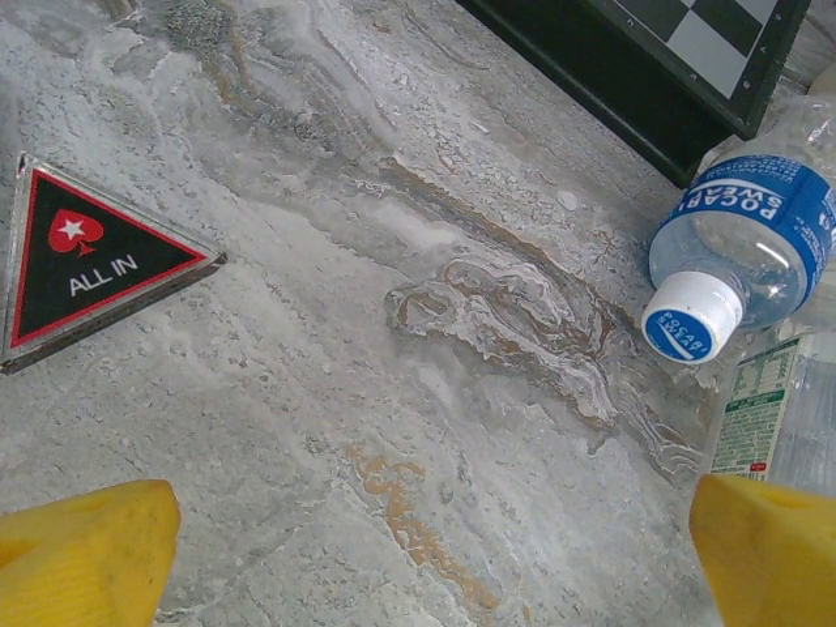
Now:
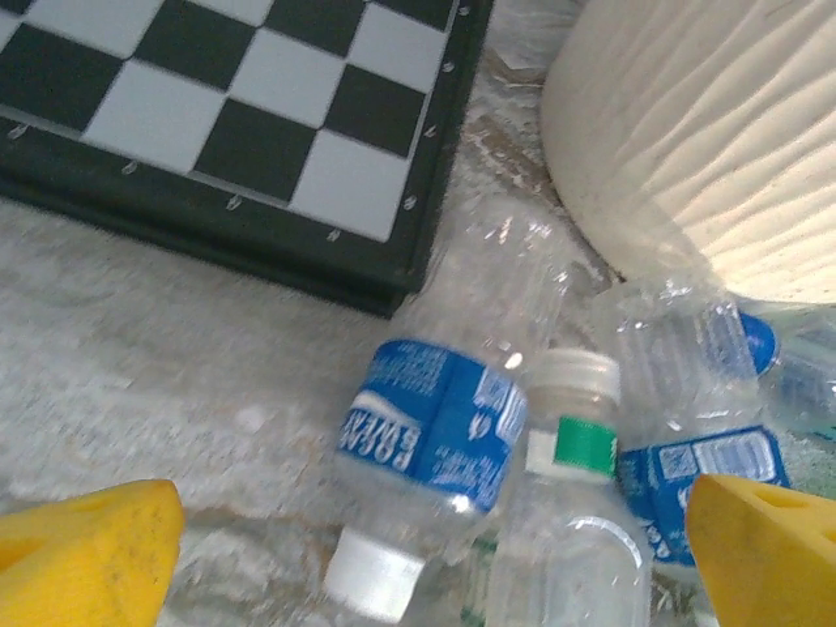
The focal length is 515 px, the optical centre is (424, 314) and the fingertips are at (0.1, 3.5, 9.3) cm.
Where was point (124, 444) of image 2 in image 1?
[477, 168]
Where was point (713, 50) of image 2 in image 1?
out of view
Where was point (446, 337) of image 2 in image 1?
[796, 158]
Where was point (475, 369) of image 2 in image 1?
[823, 184]
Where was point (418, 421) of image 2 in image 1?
[780, 194]
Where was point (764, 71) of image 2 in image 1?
out of view
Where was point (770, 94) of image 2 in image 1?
out of view
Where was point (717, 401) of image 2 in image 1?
out of view
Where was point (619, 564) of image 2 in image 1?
out of view
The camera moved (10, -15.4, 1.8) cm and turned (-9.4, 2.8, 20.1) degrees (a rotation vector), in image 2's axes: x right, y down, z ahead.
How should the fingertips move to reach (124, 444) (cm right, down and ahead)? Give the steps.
In image 1: (477, 168)
Lens distortion: small
Without the rotation = (477, 168) rotated by (9.4, -2.8, -20.1) degrees = (383, 68)
Shift in y = 68 - 444 = -376 px
Pixels from centre = 68 - 314 = -246 px
Depth = (focal length * move down - pixels from centre * move ahead) / shift = (515 * (-15.4) - (-246) * 1.8) / (-376) = (-7931 - (-442.8)) / (-376) = -7488.2 / (-376) = 19.9 cm
Right of the camera = (x - centre x) * depth / focal length = (124 - 424) * 19.9 / 515 = -11.6 cm
Down from the camera = (y - centre y) * depth / focal length = (444 - 314) * 19.9 / 515 = 5.0 cm
Offset = (right, down, depth) - fingertips = (-11.6, 5.0, 19.9) - (0.1, 3.5, 9.3) = (-11.7, 1.5, 10.6) cm
Would the fingertips close on that exact spot? no
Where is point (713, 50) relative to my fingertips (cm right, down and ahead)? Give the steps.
In image 1: out of view, so can't triangulate
Depth ≈ 17.7 cm
Right of the camera ≈ 10.1 cm
Down from the camera ≈ -9.2 cm
Offset = (right, down, depth) - fingertips = (10.1, -9.2, 17.7) - (0.1, 3.5, 9.3) = (10.0, -12.7, 8.4) cm
Would the fingertips close on that exact spot? no
